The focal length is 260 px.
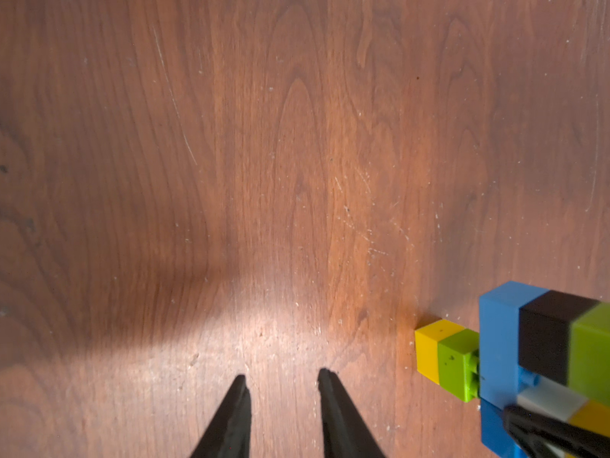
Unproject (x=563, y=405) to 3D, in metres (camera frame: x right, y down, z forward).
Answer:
(0.134, 0.086, 0.140)

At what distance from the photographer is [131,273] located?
117mm

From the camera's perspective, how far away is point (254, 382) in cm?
14.7

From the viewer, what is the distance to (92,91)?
0.11 m

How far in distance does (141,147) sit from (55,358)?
96 mm

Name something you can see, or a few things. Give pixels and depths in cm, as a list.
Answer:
- short yellow-and-green stub [447,357]: 17.8 cm
- blue crossbar [498,341]: 15.1 cm
- black brick [546,341]: 13.5 cm

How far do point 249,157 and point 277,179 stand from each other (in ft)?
0.06

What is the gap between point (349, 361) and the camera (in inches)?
6.84

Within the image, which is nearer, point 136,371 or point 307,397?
point 136,371

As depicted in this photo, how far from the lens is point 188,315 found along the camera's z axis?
129mm

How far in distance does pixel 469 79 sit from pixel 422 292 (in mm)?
154

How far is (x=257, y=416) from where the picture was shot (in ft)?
0.49

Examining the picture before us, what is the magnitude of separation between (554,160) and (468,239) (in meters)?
0.13

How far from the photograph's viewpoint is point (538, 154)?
0.24 m

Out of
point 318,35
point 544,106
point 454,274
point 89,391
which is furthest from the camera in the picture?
point 544,106

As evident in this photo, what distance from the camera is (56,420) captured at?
4.27 inches

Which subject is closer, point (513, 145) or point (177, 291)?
point (177, 291)

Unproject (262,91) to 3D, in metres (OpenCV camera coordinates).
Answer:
(-0.024, -0.069, 0.137)
